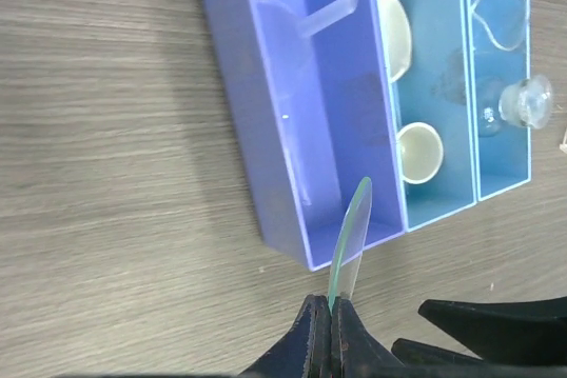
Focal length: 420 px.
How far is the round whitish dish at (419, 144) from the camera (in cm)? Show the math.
Actual size ≈ 4.4 cm
Edges: (417, 122), (425, 181)
Apparent size = sqrt((425 - 417)^2 + (181 - 122)^2) = 60 px
Depth = focal length * actual size / apparent size = 420 * 4.4 / 60 = 30.8 cm
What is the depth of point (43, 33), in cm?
20.6
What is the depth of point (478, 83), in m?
0.32
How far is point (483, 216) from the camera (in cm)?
43.3
